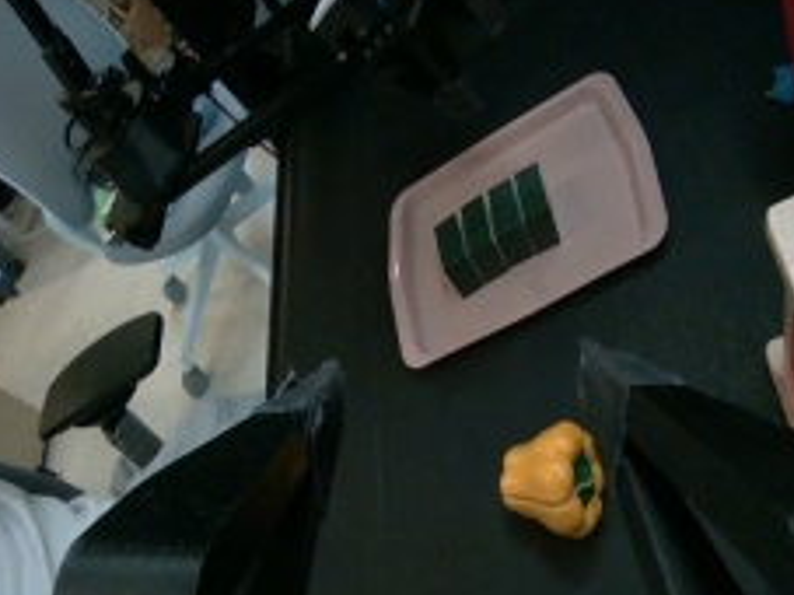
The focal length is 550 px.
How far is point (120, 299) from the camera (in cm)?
266.3
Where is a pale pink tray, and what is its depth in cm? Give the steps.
Pixel: (592, 155)
Opposite edges: (393, 287), (650, 146)
Size in the image = sqrt((650 - 393)^2 + (287 - 146)^2) = 293 px
Real size ≈ 22.9 cm
Depth = focal length * real size / size in the image = 550 * 22.9 / 293 = 43.0 cm
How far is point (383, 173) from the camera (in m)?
0.585
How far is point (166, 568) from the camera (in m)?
0.071
